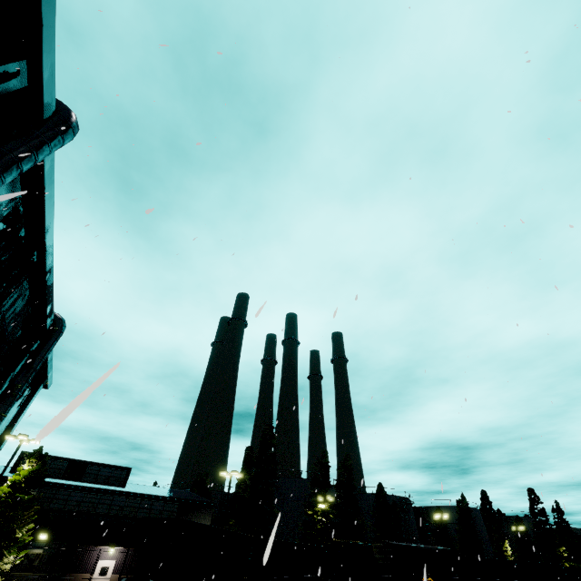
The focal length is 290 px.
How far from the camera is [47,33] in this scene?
9.84 m

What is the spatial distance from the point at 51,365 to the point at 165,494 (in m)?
19.3

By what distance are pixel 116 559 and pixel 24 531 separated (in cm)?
983

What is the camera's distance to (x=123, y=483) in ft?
108

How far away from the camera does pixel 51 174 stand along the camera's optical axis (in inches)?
539

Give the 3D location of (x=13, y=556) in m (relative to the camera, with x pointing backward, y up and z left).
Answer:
(-24.25, -22.24, 23.15)

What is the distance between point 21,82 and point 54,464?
120ft

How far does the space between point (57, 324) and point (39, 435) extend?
92.2 ft

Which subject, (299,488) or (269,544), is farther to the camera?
(299,488)

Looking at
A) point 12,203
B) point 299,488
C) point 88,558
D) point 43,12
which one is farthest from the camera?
point 299,488

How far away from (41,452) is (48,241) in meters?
21.3

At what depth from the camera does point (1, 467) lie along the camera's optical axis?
1312 inches

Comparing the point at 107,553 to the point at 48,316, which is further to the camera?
the point at 107,553

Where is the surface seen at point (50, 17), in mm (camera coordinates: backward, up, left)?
(-9672, 9082, 7994)

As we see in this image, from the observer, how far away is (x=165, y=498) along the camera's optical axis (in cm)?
3155

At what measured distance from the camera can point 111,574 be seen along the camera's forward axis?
91.0ft

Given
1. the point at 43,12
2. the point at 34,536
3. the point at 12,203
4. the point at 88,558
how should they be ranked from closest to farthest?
1. the point at 43,12
2. the point at 12,203
3. the point at 34,536
4. the point at 88,558

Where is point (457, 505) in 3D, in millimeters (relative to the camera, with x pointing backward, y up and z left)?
(-59438, -43928, -34269)

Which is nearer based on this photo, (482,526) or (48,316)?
(48,316)

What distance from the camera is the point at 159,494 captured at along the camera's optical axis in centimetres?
3238

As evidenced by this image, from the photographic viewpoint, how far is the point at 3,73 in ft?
30.9

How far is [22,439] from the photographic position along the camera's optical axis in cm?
2514

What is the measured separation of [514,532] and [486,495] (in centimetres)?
991
